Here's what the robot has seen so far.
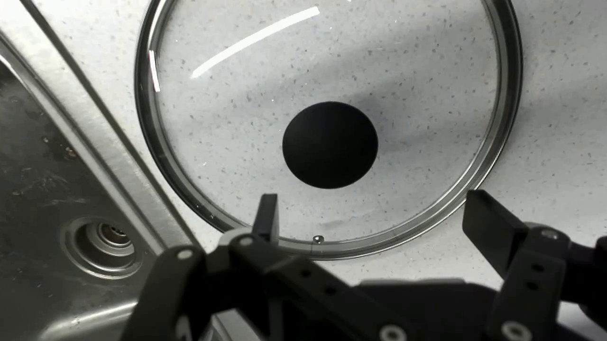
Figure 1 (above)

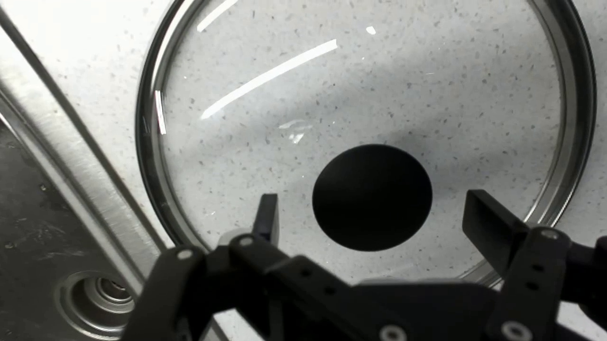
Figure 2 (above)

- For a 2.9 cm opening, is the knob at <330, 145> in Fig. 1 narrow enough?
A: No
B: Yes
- A
